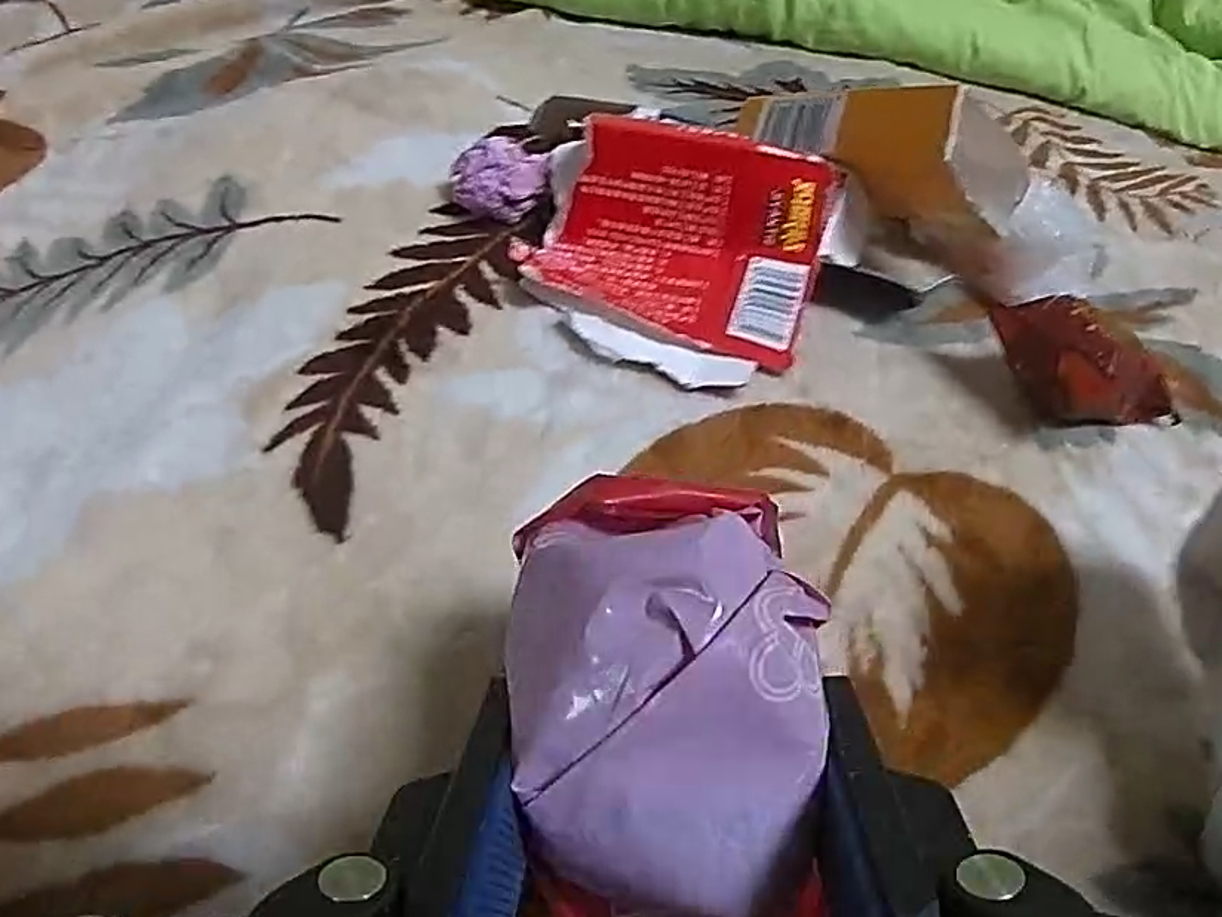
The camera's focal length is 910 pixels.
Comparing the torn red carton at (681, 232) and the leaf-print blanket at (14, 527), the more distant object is the torn red carton.
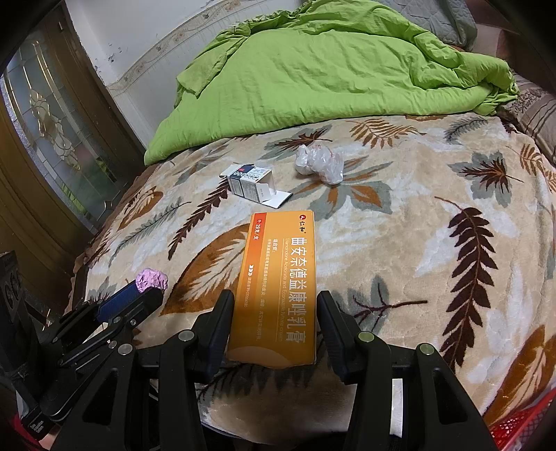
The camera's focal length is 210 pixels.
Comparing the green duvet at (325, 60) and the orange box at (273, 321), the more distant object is the green duvet.
